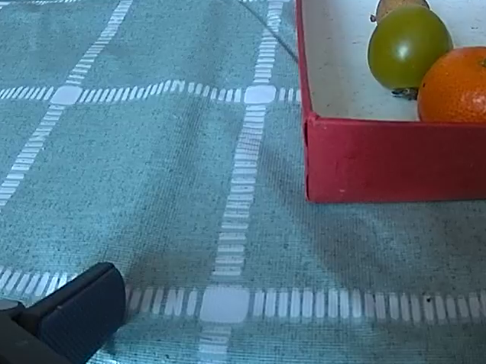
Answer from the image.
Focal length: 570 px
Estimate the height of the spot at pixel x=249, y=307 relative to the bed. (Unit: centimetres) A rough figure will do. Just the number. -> 0
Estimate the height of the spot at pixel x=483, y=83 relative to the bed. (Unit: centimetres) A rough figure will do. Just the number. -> 3
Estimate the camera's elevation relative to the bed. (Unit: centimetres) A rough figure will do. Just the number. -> 13
